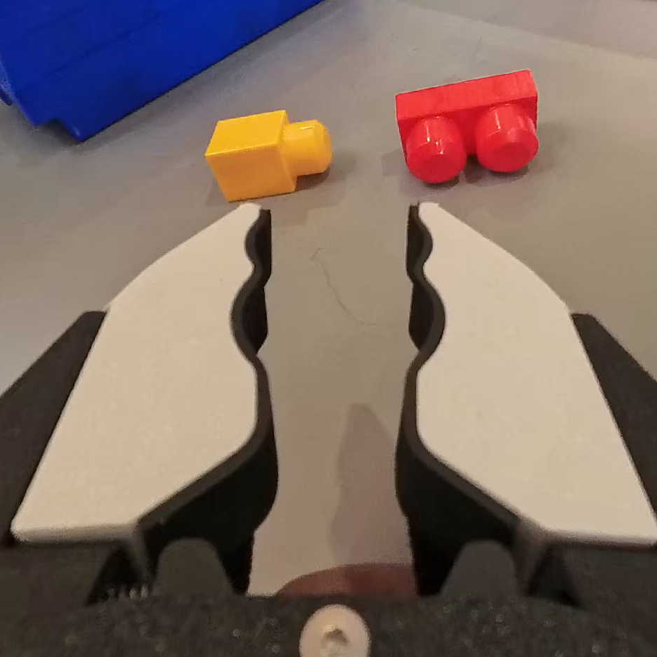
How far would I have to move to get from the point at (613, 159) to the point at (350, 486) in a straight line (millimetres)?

183 millimetres

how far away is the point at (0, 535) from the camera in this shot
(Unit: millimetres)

66 millimetres

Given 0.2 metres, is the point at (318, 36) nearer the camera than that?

nope

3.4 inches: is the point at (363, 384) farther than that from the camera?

yep

